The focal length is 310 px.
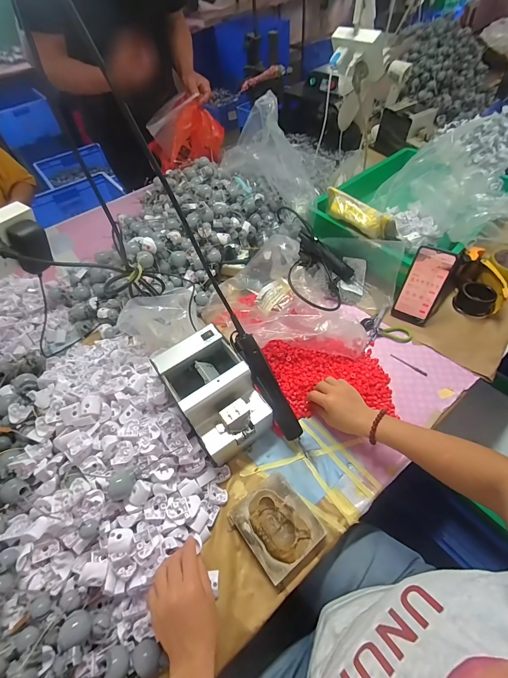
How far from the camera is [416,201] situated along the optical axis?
90.0cm

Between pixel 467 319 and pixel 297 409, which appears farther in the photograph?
pixel 467 319

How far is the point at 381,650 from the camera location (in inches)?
10.11

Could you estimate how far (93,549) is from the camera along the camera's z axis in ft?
1.428

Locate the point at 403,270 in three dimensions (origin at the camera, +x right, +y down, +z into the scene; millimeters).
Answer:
(341, -157, 704)

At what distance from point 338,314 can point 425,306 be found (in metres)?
0.194

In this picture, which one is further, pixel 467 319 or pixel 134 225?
pixel 134 225

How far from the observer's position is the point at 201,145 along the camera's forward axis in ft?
3.584

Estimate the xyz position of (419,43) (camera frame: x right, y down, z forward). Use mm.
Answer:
(818, -1459, 1526)

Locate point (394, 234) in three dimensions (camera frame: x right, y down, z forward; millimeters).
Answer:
(336, -249, 739)

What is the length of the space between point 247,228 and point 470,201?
59.8 cm

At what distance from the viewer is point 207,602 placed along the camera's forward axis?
1.261 feet

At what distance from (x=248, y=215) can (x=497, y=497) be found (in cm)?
80.4

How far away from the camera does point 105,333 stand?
698mm

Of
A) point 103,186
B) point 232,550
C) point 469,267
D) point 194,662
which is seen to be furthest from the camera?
point 103,186

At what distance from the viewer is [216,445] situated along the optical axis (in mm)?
495

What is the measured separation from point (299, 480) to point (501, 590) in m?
0.329

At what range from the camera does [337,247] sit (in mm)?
804

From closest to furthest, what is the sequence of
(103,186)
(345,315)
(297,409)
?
(297,409)
(345,315)
(103,186)

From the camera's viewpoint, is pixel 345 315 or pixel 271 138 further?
pixel 271 138

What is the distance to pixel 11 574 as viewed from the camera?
1.386ft

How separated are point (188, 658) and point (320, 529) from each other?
225 mm

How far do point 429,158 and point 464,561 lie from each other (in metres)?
1.043
